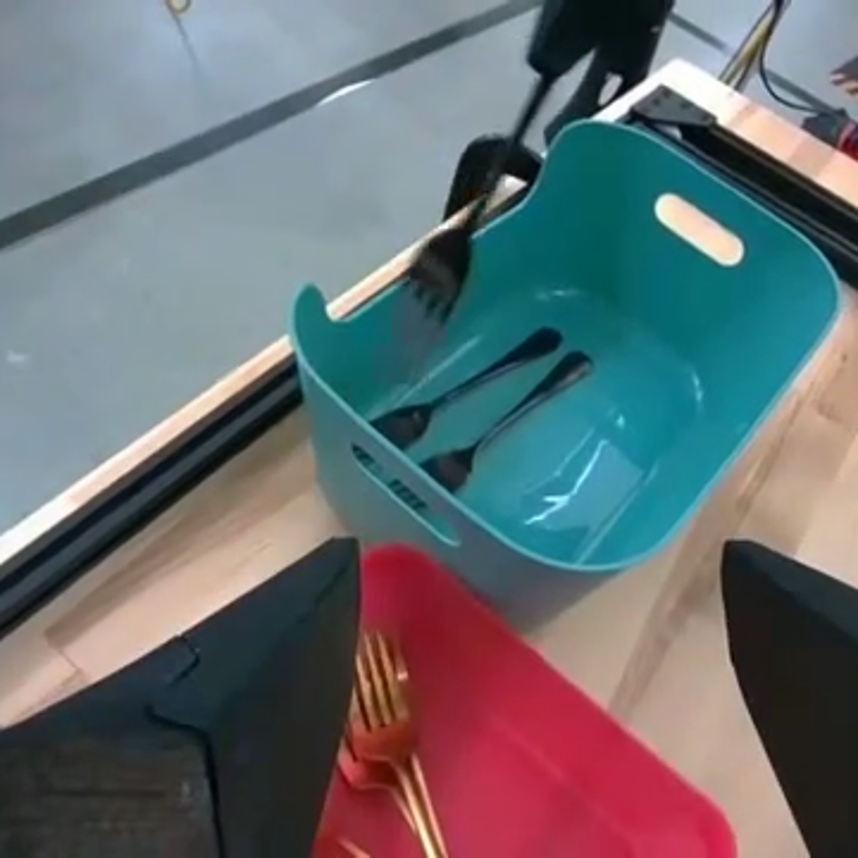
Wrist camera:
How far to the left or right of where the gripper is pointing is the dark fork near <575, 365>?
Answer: right by 5.3 cm
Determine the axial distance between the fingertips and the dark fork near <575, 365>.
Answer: roughly 38.2 cm
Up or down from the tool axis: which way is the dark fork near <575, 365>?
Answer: down
